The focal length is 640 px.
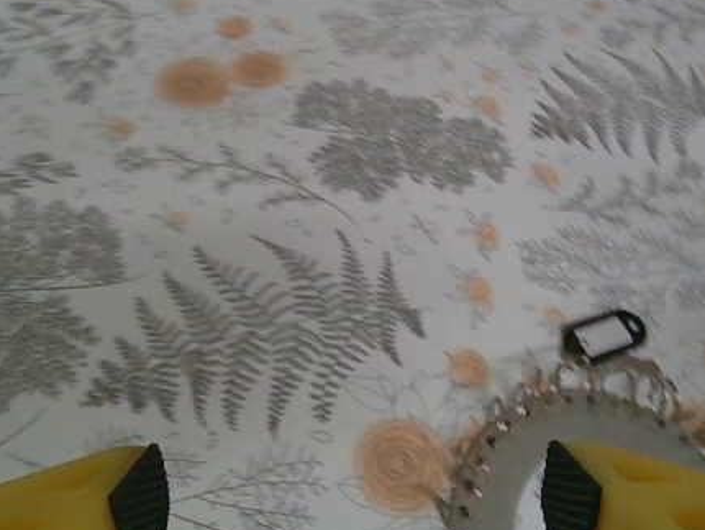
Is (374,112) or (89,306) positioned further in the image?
(374,112)

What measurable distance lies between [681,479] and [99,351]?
255 mm

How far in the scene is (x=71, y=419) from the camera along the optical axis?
26.6cm

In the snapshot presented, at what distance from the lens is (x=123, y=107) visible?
0.350 m

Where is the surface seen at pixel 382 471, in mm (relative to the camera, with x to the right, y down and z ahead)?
(13, 88, 278)

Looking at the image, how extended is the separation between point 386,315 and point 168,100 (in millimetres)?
175

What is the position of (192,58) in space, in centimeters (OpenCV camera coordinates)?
(-9.6, -12.4, 37.7)

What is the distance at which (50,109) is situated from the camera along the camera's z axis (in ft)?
1.122

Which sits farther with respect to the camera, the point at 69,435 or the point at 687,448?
the point at 687,448

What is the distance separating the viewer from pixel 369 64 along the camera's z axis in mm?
398

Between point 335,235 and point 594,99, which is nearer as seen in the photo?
point 335,235

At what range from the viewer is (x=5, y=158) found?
32.2 cm

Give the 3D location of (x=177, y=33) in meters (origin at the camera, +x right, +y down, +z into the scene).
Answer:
(-0.108, -0.142, 0.385)

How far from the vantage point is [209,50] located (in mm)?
382

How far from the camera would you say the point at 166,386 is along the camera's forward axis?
0.917 feet

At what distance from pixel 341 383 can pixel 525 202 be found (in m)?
0.153

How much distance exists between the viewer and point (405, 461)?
0.923 feet

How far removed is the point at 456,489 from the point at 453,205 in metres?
0.150

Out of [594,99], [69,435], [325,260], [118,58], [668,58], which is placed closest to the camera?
[69,435]

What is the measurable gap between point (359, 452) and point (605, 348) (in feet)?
0.449

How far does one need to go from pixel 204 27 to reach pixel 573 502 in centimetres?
37.5

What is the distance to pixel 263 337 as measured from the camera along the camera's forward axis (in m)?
0.298

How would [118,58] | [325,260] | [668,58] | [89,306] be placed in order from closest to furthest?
1. [89,306]
2. [325,260]
3. [118,58]
4. [668,58]
